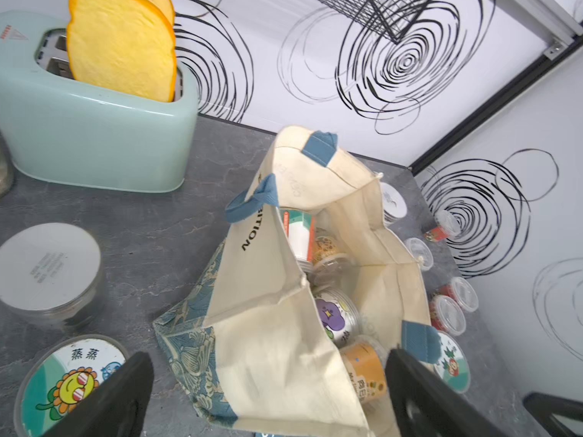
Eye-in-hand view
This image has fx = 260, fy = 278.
how much up/down does the arm need to go, in the gripper's frame, to face the canvas bag at <255, 362> straight on
Round it. Answer in a sentence. The canvas bag at <255, 362> is 14 cm down.
Tell me if the canvas bag at <255, 362> is further right than the fingers. no
Question for the scene: gripper goes 4 cm ahead in its facing direction — is the canvas bag at <255, 362> still beyond it? yes
